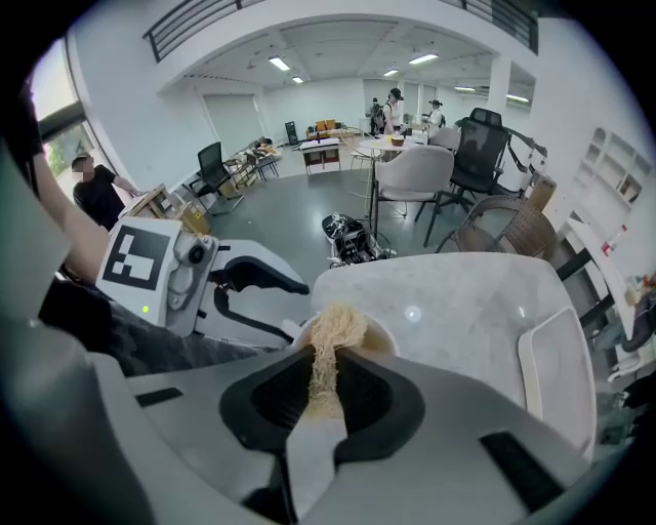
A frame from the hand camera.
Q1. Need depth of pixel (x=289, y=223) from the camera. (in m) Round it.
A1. The camera is 1.6 meters from pixel (x=289, y=223).

